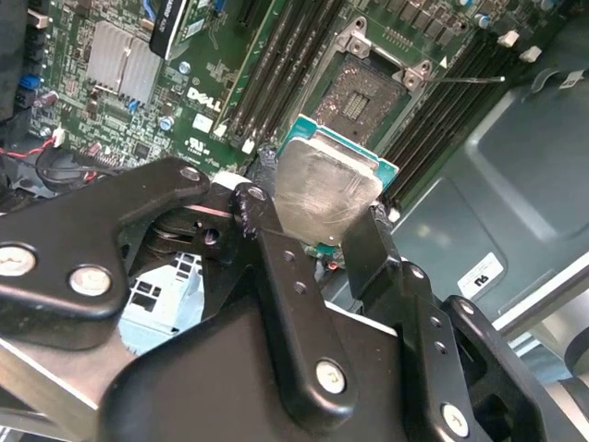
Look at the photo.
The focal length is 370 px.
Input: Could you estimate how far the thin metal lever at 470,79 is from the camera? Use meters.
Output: 0.258 m
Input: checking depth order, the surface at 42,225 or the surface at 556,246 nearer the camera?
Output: the surface at 42,225
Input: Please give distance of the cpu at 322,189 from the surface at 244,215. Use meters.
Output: 0.053 m
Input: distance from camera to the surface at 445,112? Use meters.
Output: 0.274 m
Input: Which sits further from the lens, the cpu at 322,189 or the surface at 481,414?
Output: the cpu at 322,189
